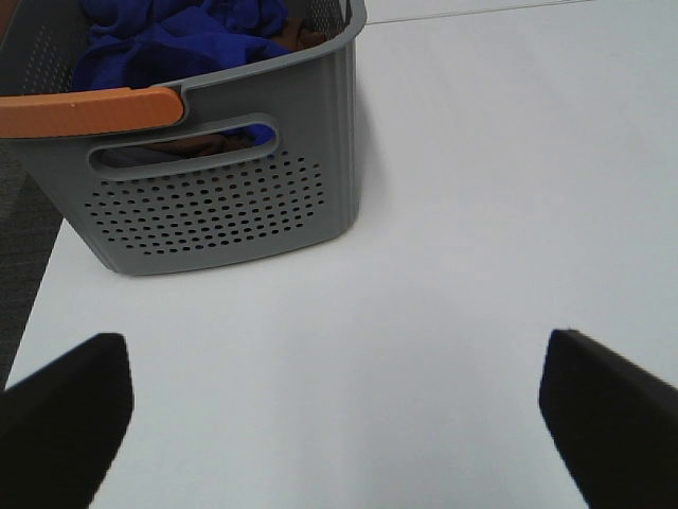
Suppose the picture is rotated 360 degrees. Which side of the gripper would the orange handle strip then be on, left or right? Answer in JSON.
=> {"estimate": "left"}
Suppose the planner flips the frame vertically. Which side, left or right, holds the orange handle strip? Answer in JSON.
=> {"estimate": "left"}
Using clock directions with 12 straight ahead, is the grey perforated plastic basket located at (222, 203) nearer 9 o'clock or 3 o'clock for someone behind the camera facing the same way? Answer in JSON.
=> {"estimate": "9 o'clock"}
